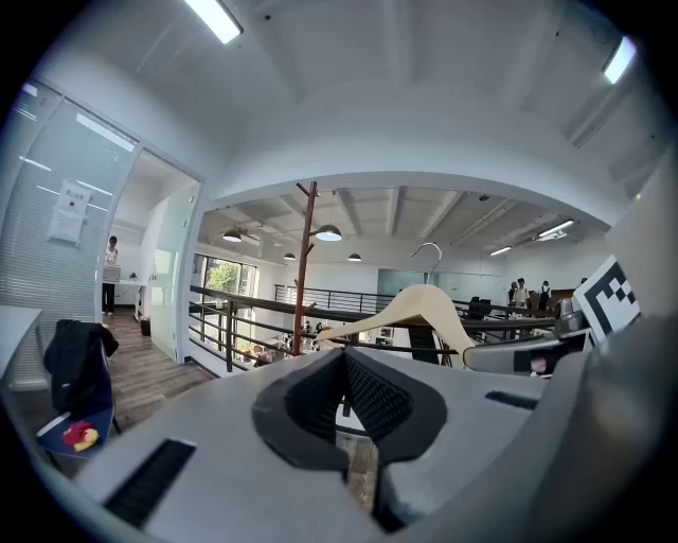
[request] What's the depth to the surface at <466, 200>? Answer in m. Return JSON.
[reply] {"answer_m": 3.49}
[request] distance camera the surface at <252, 146>
Answer in m. Return JSON.
[reply] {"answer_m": 1.79}
[request] is the surface at <278, 269> further away than 4 meters from cam
Return JSON.
[reply] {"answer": true}
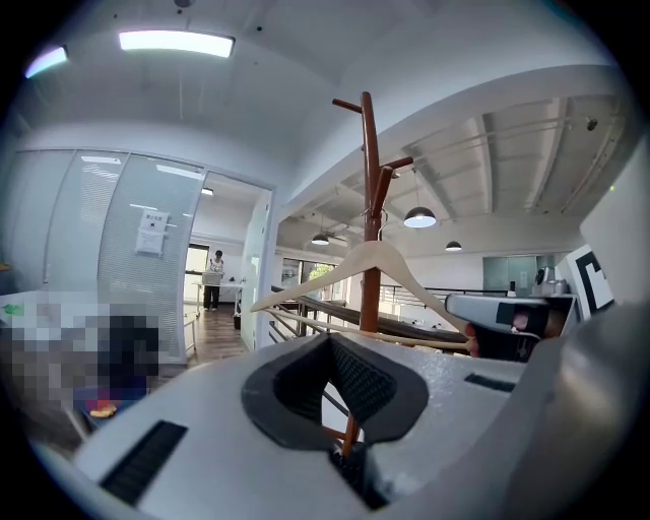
[request] What's the depth to the surface at <388, 326>? Answer in m. Return JSON.
[reply] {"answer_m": 0.72}
[request] distance camera the rack pole seen at <367, 152>
Answer in m. Return JSON.
[reply] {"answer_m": 0.29}
[request] is the surface at <370, 217> further away than 0.7 meters from cam
Return JSON.
[reply] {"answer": false}
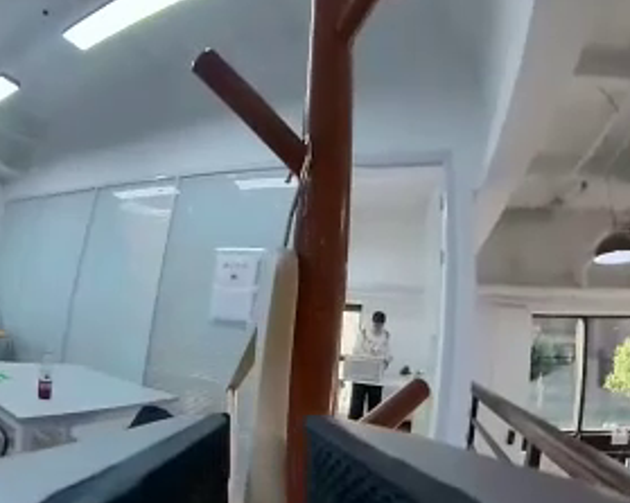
[request] What's the depth to the surface at <165, 183>? Answer in m. Return JSON.
[reply] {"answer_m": 2.76}
[request] distance camera the surface at <57, 71>
Answer in m. Return JSON.
[reply] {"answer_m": 2.83}
[request] is the surface at <53, 420> further away than 0.46 meters from cam
Return JSON.
[reply] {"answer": true}
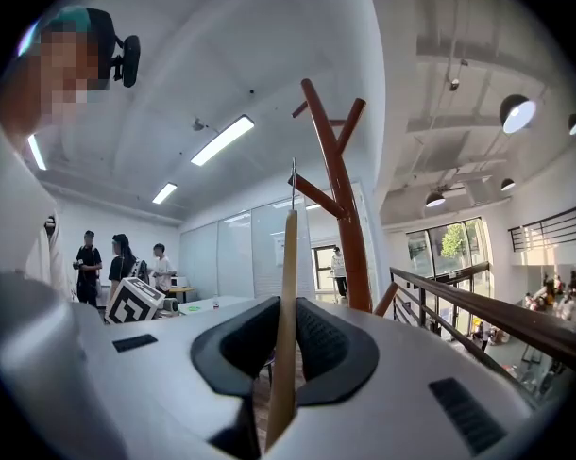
[request] What's the depth to the surface at <213, 242>? Answer in m. Return JSON.
[reply] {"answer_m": 3.29}
[request] distance camera the brown coat rack seen at <346, 215>
Answer in m. Return JSON.
[reply] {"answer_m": 0.20}
[request] is the surface at <397, 219> further away than 1.9 meters from cam
Return JSON.
[reply] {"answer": true}
